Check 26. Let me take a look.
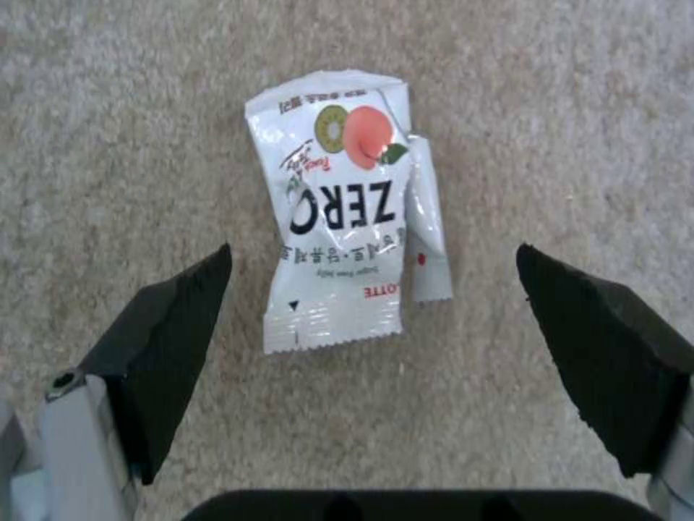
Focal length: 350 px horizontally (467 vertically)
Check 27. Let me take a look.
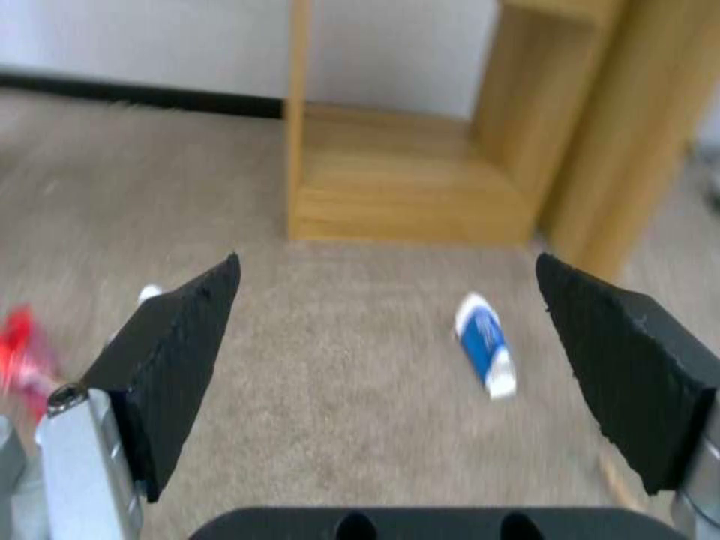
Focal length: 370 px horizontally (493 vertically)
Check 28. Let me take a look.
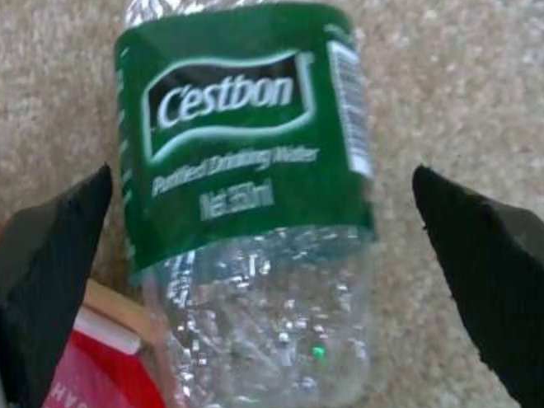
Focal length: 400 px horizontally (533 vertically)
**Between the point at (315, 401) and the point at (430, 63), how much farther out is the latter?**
Looks like 2.1 centimeters.

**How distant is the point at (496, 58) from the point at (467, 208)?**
Around 6.5 centimeters.

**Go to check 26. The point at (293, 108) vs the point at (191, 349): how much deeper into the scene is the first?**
It's 3.2 centimeters farther away.

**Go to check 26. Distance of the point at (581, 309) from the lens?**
Close to 9.4 centimeters.

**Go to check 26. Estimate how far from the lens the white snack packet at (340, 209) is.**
It's about 12.4 centimeters away.

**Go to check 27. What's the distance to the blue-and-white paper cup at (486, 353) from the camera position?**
57.7 centimeters from the camera.

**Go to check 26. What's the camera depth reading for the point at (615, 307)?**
The depth is 8.5 centimeters.

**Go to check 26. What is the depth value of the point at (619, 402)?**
Somewhere near 8.1 centimeters.

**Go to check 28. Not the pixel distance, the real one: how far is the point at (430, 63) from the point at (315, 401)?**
9.7 centimeters or so.

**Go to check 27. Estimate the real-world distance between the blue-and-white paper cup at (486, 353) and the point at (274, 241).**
It comes to 43.9 centimeters.

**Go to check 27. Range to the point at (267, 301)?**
Maybe 63.8 centimeters.

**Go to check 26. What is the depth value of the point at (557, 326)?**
Its depth is about 10.3 centimeters.

